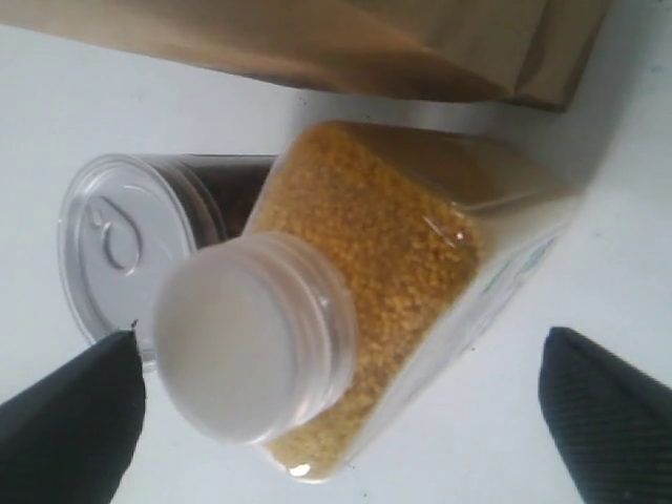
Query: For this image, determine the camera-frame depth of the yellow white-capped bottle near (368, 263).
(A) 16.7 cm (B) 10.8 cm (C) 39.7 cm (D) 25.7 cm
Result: (B) 10.8 cm
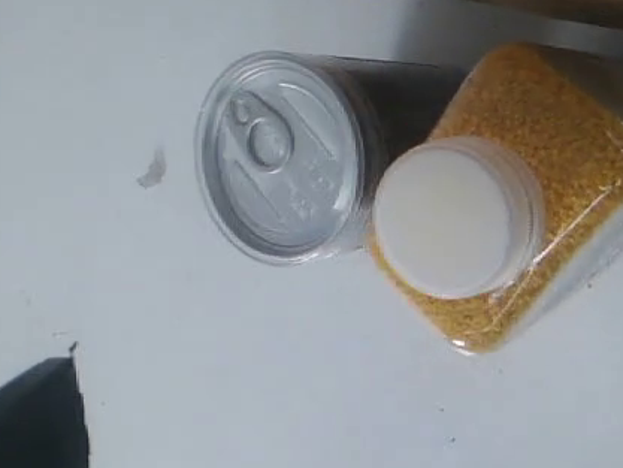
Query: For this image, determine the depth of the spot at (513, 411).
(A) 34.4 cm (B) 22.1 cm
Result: (A) 34.4 cm
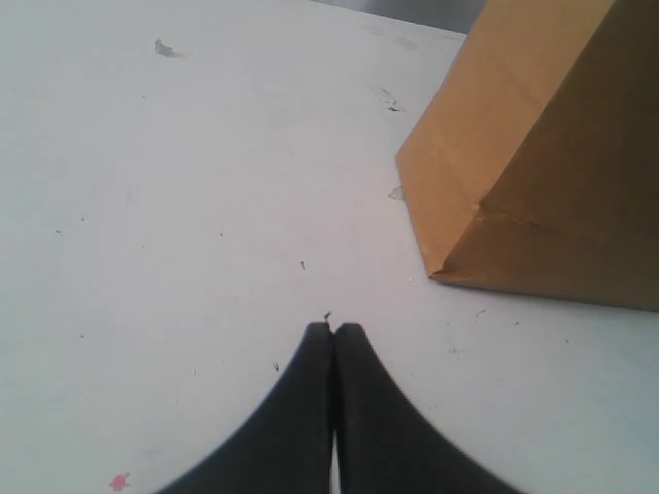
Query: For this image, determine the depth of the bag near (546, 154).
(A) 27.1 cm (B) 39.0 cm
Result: (A) 27.1 cm
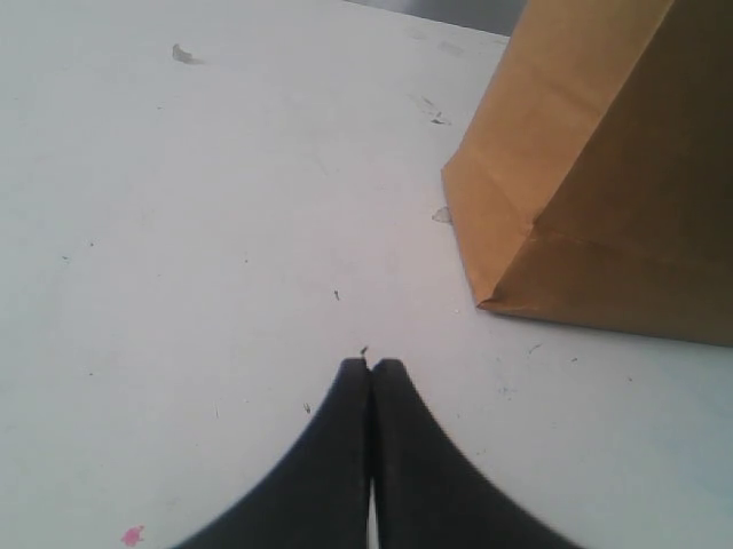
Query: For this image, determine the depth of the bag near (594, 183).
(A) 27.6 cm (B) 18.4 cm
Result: (A) 27.6 cm
